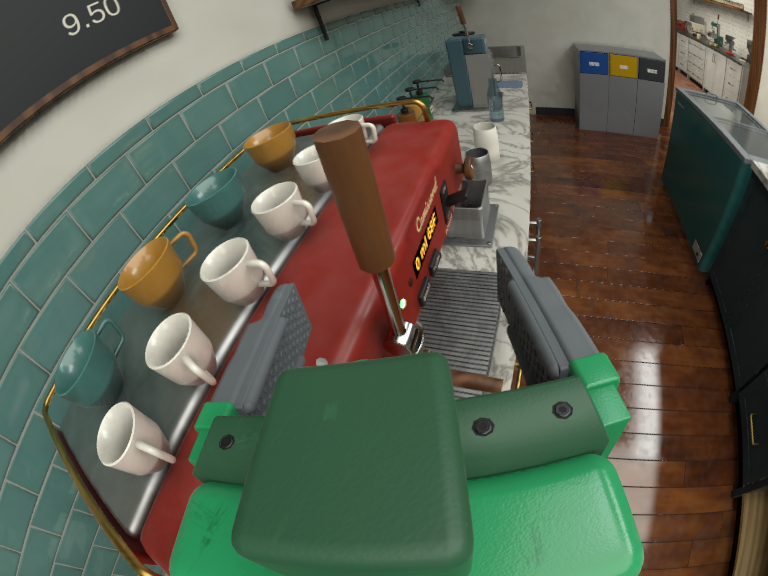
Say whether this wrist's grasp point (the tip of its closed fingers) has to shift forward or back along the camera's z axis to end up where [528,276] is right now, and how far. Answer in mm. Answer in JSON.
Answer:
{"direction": "back", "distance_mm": 38}

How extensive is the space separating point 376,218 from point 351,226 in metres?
0.016

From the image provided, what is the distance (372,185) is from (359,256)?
0.053m

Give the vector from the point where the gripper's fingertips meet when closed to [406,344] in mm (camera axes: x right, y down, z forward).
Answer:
(14, 51, 146)

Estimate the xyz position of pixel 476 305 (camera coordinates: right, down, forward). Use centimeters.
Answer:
(21.1, 4.0, 74.3)

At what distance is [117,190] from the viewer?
0.446 metres

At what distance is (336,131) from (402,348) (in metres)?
0.205

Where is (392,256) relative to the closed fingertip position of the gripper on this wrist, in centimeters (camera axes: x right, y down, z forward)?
(-0.1, -2.3, 7.2)

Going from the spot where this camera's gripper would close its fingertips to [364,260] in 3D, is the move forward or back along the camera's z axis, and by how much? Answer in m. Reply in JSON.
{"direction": "forward", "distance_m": 0.063}

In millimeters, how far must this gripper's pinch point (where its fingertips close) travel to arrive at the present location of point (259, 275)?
214

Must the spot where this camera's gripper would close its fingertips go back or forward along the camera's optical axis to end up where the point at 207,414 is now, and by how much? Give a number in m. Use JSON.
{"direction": "back", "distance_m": 0.068}

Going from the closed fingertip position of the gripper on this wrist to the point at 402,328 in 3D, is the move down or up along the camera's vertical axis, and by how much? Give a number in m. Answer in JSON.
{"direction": "down", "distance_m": 0.035}

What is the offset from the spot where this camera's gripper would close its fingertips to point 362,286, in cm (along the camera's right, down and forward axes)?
(-2.6, -0.2, 15.3)

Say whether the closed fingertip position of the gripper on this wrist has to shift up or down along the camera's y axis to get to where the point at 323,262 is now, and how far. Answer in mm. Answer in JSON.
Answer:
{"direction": "up", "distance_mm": 28}

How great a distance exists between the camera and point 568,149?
268.2cm

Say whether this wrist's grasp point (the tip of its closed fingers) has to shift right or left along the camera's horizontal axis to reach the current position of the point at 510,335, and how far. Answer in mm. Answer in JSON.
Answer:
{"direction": "right", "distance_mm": 45}

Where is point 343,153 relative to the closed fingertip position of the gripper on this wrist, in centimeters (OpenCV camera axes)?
(-2.7, -7.0, 0.2)

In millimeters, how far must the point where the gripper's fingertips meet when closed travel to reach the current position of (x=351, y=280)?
166

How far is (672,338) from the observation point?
1.336 meters

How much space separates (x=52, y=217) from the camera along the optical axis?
0.339 meters
